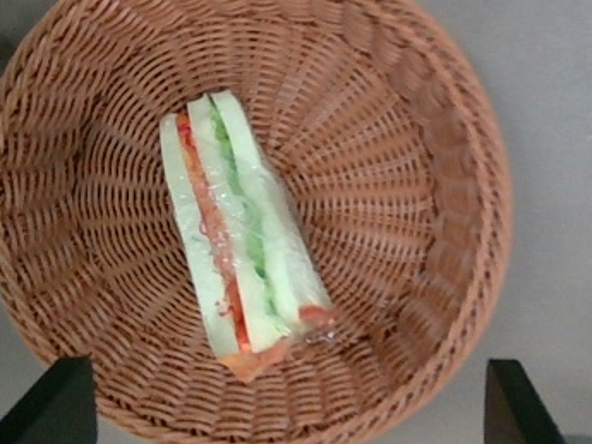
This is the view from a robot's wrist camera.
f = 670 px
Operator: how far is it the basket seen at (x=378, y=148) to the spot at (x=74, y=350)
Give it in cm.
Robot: 21.5
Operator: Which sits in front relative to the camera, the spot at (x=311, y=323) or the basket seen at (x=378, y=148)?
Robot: spot at (x=311, y=323)
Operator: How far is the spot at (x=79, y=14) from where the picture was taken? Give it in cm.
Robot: 34.9
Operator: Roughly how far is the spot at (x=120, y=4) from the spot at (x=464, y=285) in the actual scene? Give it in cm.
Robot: 23.8
